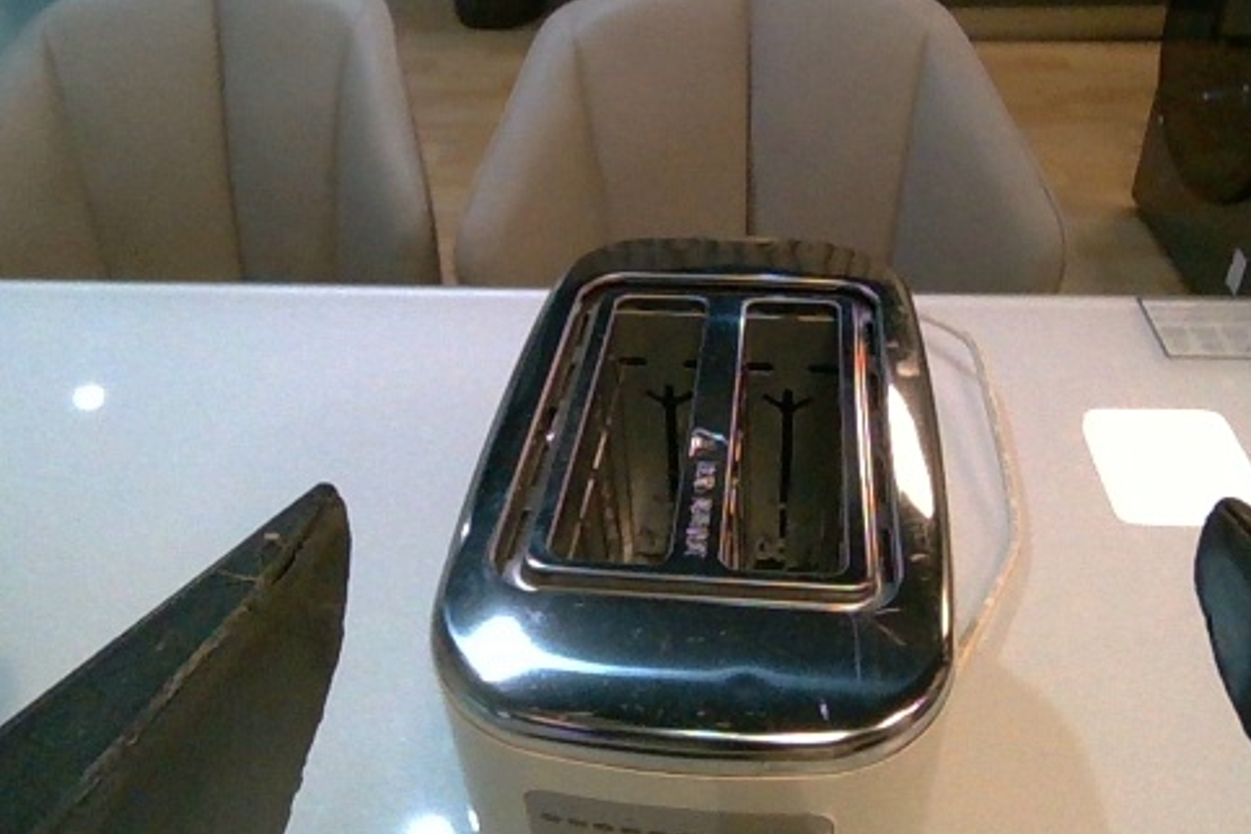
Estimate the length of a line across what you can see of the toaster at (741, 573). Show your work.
True size ≈ 14.5 cm
Opposite edges: (444, 573), (949, 573)
Size in pixels = 949 − 444 = 505 px
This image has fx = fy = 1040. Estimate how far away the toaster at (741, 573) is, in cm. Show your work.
Distance = focal length × true size / size in pixels = 1040 × 14.5 / 505 = 29.9 cm
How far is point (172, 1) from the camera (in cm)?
93.5
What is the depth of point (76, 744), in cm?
6.6
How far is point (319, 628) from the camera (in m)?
0.092
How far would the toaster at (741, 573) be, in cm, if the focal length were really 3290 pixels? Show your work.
Distance = focal length × true size / size in pixels = 3290 × 14.5 / 505 = 94.5 cm
